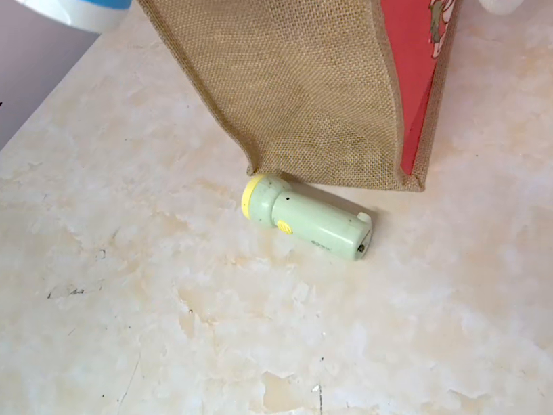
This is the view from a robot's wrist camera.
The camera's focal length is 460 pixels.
Of the point at (34, 365) and the point at (463, 208), the one in front from the camera's view is the point at (463, 208).
The extra depth of the point at (45, 154) over the point at (430, 221) is 26.2 cm.
In this image, the depth of the point at (25, 298) is roughly 53.9 cm.
Seen from the camera, the point at (463, 317) lies at a depth of 34.4 cm.
Seen from the camera, the point at (375, 221) lies at a depth of 41.2 cm.
Measured in 3D, the distance from the point at (463, 208) to the point at (430, 221) is 3.0 cm.
A straight line from the point at (45, 154) to the point at (25, 298) would be 19.9 cm long.
